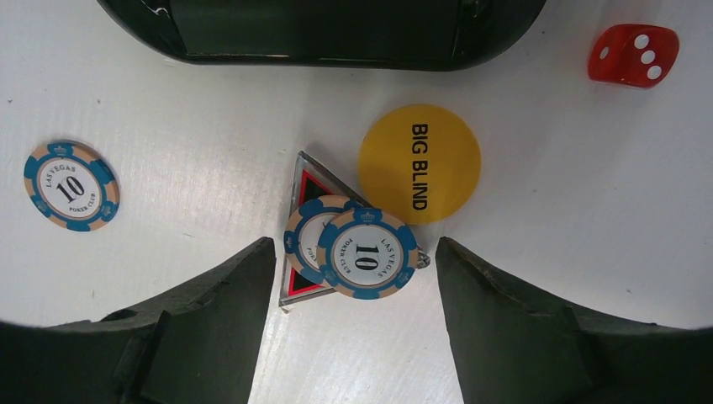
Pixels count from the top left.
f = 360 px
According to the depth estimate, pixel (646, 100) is 0.131 metres from the camera.
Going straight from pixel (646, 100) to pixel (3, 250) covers 0.283 metres.
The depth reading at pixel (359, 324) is 0.173 metres.
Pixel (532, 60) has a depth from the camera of 0.129 metres.
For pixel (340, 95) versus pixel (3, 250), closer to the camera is pixel (340, 95).
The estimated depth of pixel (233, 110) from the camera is 0.141 metres.
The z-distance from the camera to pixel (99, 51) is 0.137 metres.
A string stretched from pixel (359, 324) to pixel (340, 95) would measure 0.105 metres.
